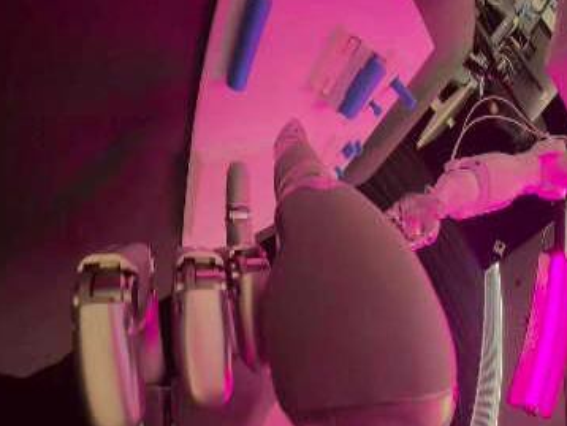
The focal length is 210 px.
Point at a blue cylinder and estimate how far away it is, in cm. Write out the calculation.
Position in the image: (371, 75)
Opposite edges: (344, 113), (380, 59)
Span in pixels = √((380 - 344)² + (113 - 59)²) = 65 px
Actual span ≈ 6.0 cm
Depth = focal length · actual span / span in pixels = 210 · 6.0 / 65 = 19.4 cm
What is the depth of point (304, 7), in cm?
11.7
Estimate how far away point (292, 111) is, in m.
0.201
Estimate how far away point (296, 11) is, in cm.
11.7
